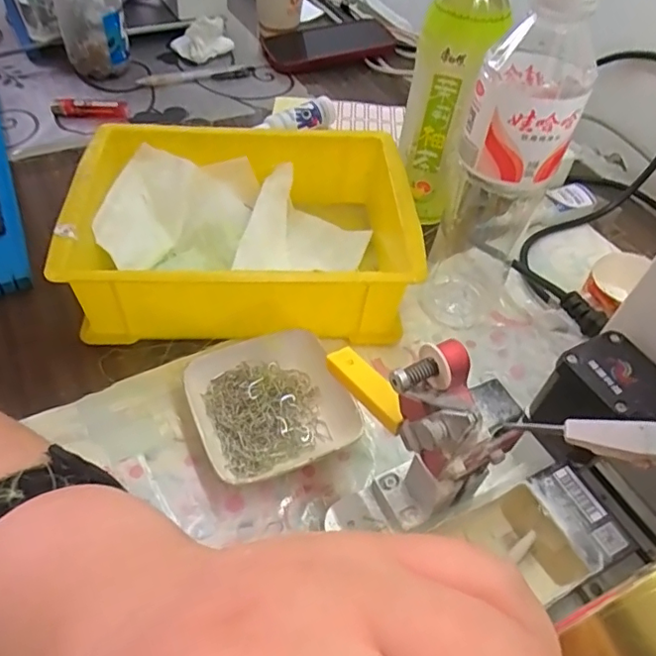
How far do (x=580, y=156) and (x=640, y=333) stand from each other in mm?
364

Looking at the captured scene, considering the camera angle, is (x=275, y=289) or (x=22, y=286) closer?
(x=275, y=289)

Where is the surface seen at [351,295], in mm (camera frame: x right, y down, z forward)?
(15, -21, 362)

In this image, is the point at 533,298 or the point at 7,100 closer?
the point at 533,298

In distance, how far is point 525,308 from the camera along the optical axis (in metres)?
0.441

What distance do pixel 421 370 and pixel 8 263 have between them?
348mm

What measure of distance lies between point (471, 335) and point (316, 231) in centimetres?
15.2

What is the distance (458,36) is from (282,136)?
0.152 metres

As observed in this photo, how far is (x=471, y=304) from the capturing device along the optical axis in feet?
1.434

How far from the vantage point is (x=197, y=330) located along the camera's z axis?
1.287 feet

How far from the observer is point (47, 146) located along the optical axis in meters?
0.527

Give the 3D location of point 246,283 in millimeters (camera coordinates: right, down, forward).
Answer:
(-52, -28, 347)

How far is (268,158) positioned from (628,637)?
1.377 ft

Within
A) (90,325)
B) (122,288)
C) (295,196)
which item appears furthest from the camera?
(295,196)

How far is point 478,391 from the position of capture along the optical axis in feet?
0.778

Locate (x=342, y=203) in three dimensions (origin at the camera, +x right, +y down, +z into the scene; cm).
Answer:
(1.3, -11.5, 51.0)

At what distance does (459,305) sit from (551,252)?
0.394ft

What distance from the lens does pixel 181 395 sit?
364mm

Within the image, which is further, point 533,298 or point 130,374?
point 533,298

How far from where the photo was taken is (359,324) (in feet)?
1.282

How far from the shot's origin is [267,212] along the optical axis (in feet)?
1.448

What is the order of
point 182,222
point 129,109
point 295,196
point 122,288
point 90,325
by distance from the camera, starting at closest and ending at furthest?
point 122,288 < point 90,325 < point 182,222 < point 295,196 < point 129,109

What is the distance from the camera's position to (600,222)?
1.691ft
